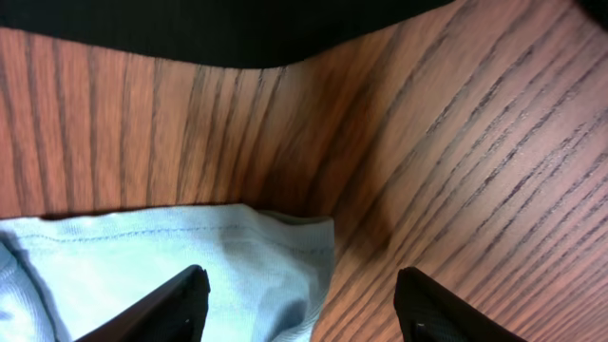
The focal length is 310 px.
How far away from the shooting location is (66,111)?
0.096 m

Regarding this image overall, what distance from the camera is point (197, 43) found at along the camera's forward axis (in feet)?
0.261

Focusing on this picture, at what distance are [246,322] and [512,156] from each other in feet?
0.379

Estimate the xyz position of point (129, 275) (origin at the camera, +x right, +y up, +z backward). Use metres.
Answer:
(-0.071, -0.044, -0.126)

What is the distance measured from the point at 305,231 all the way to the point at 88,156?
0.252 ft

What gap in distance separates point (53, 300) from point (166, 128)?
113 mm

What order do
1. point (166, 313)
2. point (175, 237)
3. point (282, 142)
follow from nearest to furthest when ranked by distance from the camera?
point (166, 313)
point (282, 142)
point (175, 237)

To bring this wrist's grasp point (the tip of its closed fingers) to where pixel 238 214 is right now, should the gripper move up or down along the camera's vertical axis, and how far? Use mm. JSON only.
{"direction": "up", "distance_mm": 20}

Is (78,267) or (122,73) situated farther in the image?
(78,267)

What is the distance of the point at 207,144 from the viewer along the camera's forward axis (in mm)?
95

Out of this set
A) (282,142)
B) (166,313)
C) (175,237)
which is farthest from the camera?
(175,237)

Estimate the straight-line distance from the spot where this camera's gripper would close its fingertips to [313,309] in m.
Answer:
0.032

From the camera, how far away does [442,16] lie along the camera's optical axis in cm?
7.1

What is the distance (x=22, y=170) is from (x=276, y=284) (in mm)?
101

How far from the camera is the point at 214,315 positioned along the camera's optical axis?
0.129 meters

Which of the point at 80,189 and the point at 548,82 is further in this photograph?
the point at 80,189

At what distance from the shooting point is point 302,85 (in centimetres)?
8.3

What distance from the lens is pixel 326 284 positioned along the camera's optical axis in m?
0.114

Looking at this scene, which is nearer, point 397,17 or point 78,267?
point 397,17

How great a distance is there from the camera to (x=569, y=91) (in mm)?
75

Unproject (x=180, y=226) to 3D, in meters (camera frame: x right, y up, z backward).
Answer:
(-0.044, -0.020, -0.111)

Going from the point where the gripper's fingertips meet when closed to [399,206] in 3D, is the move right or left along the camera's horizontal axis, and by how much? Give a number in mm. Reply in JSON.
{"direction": "right", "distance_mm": 31}

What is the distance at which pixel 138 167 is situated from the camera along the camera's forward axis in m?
0.102

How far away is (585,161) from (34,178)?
175mm

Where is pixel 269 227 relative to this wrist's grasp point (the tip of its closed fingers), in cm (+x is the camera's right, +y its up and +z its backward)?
(-1.0, 1.6, -0.8)

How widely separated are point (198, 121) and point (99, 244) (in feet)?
0.230

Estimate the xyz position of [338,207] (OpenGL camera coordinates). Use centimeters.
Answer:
(1.2, -1.2, -9.9)
